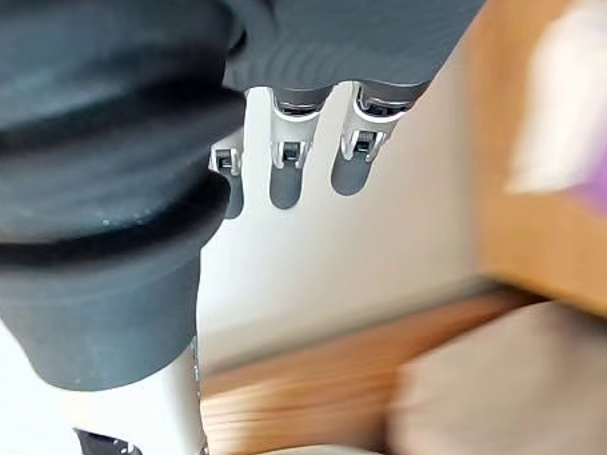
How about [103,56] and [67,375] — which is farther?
[67,375]

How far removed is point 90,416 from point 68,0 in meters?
0.07

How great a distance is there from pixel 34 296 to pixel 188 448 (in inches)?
1.97

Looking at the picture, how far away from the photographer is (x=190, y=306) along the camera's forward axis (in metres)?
0.07

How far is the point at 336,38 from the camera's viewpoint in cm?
8.0

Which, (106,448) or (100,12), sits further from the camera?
(106,448)

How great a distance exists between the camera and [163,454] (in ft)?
0.26

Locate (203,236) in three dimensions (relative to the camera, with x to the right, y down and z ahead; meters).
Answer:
(-0.017, 0.002, 0.065)

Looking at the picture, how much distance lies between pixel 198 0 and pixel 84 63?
0.68 inches

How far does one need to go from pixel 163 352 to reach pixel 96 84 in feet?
0.16

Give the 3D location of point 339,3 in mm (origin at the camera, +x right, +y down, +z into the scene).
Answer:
(6, -37, 70)

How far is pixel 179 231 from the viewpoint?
0.06 m

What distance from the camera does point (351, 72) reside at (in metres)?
0.10

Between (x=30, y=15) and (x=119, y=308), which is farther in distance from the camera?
(x=119, y=308)

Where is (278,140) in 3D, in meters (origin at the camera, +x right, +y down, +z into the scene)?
(-0.010, -0.033, 0.156)

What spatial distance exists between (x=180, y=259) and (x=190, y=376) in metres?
0.03

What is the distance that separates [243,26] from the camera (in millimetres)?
63

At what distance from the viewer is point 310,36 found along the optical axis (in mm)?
77

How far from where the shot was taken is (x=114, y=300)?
5.8 centimetres

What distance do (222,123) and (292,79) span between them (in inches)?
1.46

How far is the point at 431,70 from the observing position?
102mm
